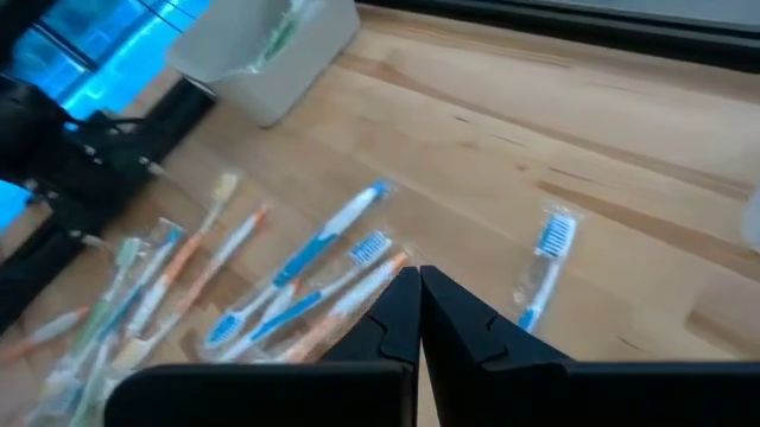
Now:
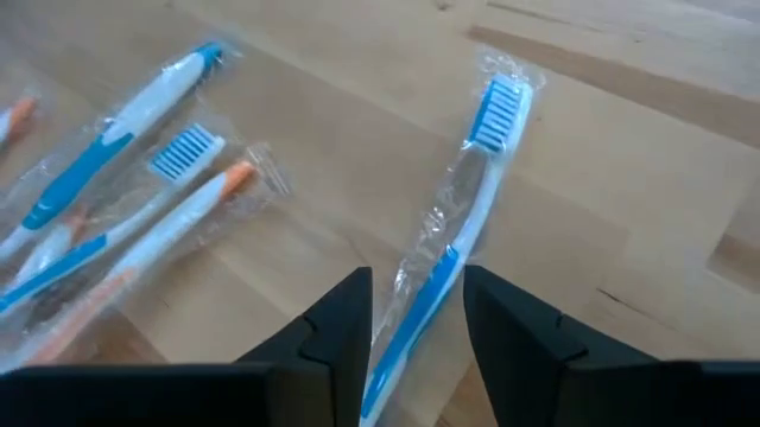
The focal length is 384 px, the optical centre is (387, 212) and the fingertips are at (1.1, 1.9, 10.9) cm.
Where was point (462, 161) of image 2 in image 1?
[534, 261]
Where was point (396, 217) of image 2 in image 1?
[495, 290]
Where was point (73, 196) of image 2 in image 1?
[300, 268]
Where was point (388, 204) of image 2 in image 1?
[490, 282]
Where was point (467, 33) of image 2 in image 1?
[536, 185]
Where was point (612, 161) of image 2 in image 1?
[624, 265]
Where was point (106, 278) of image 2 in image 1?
[326, 316]
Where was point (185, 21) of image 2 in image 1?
[361, 168]
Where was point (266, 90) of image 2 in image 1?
[414, 212]
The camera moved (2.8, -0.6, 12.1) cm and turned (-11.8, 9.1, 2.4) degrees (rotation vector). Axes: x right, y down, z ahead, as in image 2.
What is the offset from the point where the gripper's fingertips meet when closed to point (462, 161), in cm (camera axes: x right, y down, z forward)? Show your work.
In image 1: (534, 261)
Lens distortion: small
Without the rotation = (534, 261) rotated by (11.8, -9.1, -2.4) degrees = (467, 176)
Disparity in y = 176 − 161 = 15 px
Pixels from centre = 176 − 212 = -36 px
Depth = (focal length × move down − pixels from centre × move ahead) ÷ disparity = (384 × (-0.6) − (-36) × 12.1) ÷ 15 = (-230.4 − (-435.6)) ÷ 15 = 205.2 ÷ 15 = 13.7 cm
Right of the camera = (x − centre x) × depth ÷ focal length = (462 − 387) × 13.7 ÷ 384 = 2.7 cm
Down from the camera = (y − centre y) × depth ÷ focal length = (161 − 212) × 13.7 ÷ 384 = -1.8 cm
Offset = (right, down, depth) − fingertips = (2.7, -1.8, 13.7) − (1.1, 1.9, 10.9) = (1.6, -3.7, 2.8) cm
Would the fingertips close on that exact spot? no
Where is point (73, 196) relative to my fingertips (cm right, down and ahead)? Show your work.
In image 1: (300, 268)
Lens distortion: small
Without the rotation = (300, 268) rotated by (11.8, -9.1, -2.4) degrees = (235, 194)
Disparity in x = 235 − 73 = 162 px
Pixels from centre = 235 − 387 = -152 px
Depth = (focal length × move right − pixels from centre × move ahead) ÷ disparity = (384 × 2.8 − (-152) × 12.1) ÷ 162 = (1075.2 − (-1839.2)) ÷ 162 = 2914.4 ÷ 162 = 18.0 cm
Right of the camera ≈ -15.0 cm
Down from the camera ≈ -0.8 cm
Offset = (right, down, depth) − fingertips = (-15.0, -0.8, 18.0) − (1.1, 1.9, 10.9) = (-16.1, -2.7, 7.1) cm
Would the fingertips close on that exact spot? no
